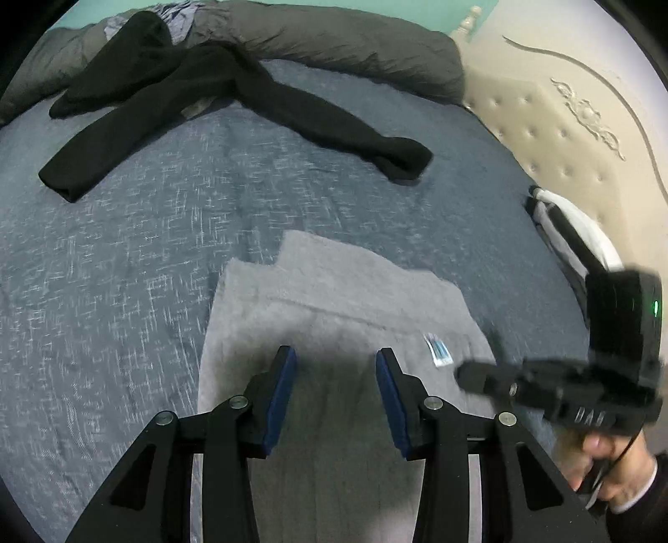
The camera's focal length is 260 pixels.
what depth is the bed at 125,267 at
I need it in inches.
6.5 inches
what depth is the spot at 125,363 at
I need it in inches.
5.4 inches
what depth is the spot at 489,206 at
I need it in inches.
18.1 inches
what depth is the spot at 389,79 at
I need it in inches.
24.4 inches
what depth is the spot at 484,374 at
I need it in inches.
5.7 inches
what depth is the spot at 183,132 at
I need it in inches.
10.4 inches
